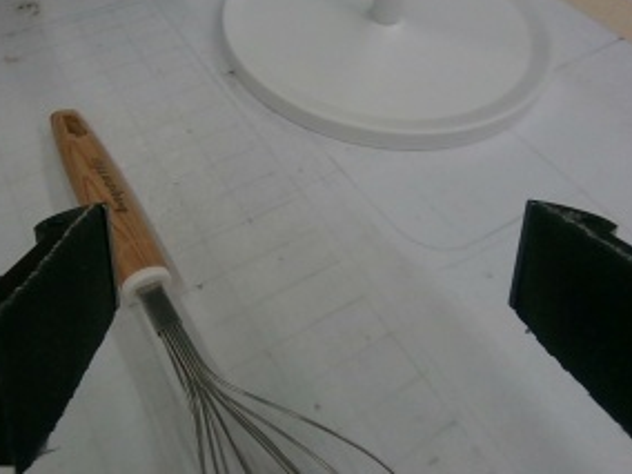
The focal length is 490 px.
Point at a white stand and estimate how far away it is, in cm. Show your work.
Location: (386, 45)
Opposite edges: (225, 44), (550, 44)
Span in the image = 550 − 225 = 325 px
Physical span ≈ 19.8 cm
Distance = focal length × physical span ÷ span in the image = 490 × 19.8 ÷ 325 = 29.9 cm
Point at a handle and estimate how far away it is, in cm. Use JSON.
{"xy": [101, 188], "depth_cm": 21.1}
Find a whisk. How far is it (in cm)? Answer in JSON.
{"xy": [243, 443], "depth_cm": 17.2}
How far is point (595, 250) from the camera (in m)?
0.08
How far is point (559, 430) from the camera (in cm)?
17.6
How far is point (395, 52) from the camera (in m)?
0.29
